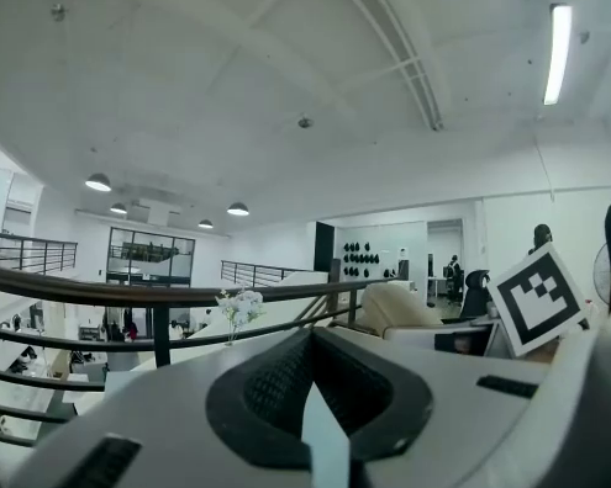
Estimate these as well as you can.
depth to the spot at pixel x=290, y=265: 506 cm.
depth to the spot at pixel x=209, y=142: 332 cm.
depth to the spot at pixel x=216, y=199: 592 cm.
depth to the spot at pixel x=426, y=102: 190 cm.
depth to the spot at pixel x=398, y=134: 277 cm.
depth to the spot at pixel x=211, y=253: 662 cm.
